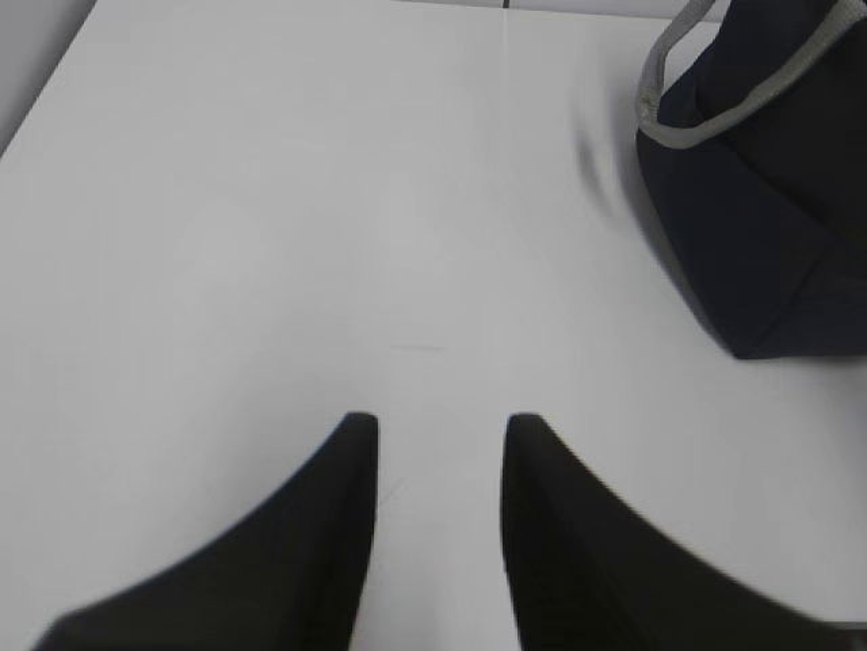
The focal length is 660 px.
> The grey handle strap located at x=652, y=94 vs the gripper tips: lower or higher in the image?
higher
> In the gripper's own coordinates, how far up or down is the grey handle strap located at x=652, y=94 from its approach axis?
0.043 metres up
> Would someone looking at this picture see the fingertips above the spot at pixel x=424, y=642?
yes
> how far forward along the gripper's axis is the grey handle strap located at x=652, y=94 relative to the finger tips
0.351 metres
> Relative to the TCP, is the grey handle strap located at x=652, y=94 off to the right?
yes
